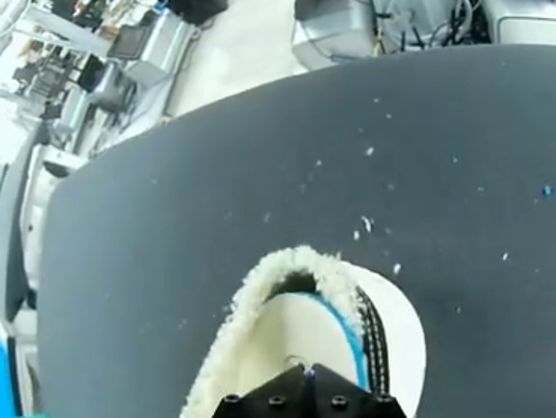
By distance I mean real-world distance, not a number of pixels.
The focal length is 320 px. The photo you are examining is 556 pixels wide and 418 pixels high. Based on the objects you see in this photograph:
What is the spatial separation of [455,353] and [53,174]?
1.354 m

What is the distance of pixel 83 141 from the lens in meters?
2.516

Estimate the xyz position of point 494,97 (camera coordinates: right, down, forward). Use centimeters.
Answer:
(10.4, -6.0, 12.5)

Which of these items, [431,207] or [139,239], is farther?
[139,239]

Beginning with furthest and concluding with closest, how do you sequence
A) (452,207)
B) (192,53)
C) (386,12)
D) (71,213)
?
(192,53), (386,12), (71,213), (452,207)

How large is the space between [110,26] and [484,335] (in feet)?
7.544

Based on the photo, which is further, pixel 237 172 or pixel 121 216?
pixel 121 216

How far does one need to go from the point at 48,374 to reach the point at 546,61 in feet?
2.134

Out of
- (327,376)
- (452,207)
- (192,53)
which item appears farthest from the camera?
(192,53)

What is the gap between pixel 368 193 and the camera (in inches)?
5.89

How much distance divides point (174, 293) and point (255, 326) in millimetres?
116

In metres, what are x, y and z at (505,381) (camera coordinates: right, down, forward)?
(0.093, 0.067, 0.091)

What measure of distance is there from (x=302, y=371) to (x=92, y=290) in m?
0.279

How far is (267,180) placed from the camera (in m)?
0.186

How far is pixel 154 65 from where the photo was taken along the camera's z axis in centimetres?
157.1

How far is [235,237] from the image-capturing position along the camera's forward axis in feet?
0.617

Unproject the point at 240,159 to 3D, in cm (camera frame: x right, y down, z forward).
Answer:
(-2.4, -3.2, 20.4)

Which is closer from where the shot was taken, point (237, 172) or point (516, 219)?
point (516, 219)

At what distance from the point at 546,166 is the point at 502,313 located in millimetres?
69

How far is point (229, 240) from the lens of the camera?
0.190 m

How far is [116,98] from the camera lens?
1885 millimetres

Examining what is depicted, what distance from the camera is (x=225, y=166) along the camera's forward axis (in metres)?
0.210

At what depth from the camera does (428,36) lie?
778mm
